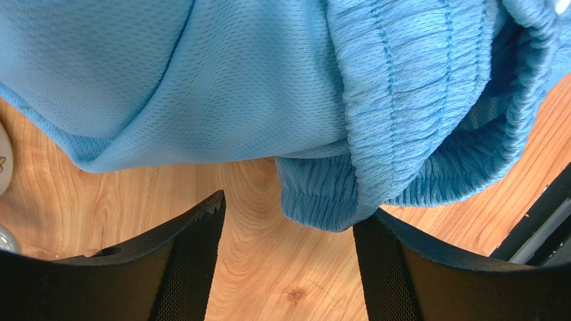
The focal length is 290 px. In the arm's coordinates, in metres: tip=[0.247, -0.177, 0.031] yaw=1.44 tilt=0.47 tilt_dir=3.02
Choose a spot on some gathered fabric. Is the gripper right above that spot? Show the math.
Gathered fabric: pixel (381, 90)
Spot straight below the gripper: (288, 200)
Gap right in the image: about 0.028 m
Gap up in the image: about 0.063 m
Image right, in the arm's axes = (cos(yaw), sin(yaw)) = (cos(1.44), sin(1.44)) = (0.130, 0.991)
Image up, in the arm's axes = (-sin(yaw), cos(yaw)) = (-0.991, 0.130)
Move = gap right * image right + gap up * image up = 0.028 * (0.130, 0.991) + 0.063 * (-0.991, 0.130) = (-0.059, 0.036) m
New position = tip + move = (0.247, -0.177) + (-0.059, 0.036) = (0.188, -0.141) m
Length of the move = sqrt((-0.059)^2 + 0.036^2) = 0.069 m
Lined up (within 0.02 m)? 0.069 >= 0.02, so no
